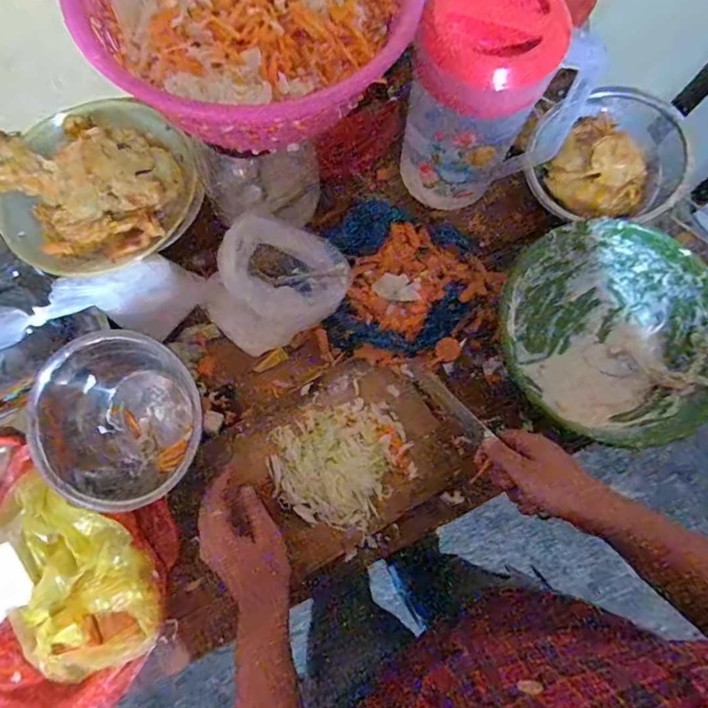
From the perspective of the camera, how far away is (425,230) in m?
0.60

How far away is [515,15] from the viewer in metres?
0.43

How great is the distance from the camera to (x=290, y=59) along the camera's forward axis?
36.7 cm

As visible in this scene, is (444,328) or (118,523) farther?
(444,328)

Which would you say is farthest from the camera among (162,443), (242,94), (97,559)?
(162,443)

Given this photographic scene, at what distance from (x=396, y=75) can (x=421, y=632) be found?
586 mm

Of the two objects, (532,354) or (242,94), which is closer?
(242,94)

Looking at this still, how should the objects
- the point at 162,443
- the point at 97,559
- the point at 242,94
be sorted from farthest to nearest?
the point at 162,443
the point at 97,559
the point at 242,94

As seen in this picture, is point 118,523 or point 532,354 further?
point 532,354

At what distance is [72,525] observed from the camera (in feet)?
1.61

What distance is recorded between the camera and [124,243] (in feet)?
1.73

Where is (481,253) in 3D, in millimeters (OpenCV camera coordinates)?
(154, -121, 610)

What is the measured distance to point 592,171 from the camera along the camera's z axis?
0.59m

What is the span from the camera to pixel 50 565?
0.48 meters

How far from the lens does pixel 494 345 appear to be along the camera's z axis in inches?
23.71

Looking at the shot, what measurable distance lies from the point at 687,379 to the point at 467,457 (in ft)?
0.83

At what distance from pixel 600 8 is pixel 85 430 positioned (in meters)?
1.60

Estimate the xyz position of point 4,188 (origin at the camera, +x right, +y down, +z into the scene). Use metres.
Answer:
(-0.385, -0.182, 0.535)

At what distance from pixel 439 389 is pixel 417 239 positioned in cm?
17.8

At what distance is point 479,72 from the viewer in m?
0.45

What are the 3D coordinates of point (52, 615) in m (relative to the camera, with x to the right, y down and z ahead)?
(-0.303, 0.263, 0.482)

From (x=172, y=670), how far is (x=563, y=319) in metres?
0.60

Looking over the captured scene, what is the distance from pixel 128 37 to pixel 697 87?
1495mm
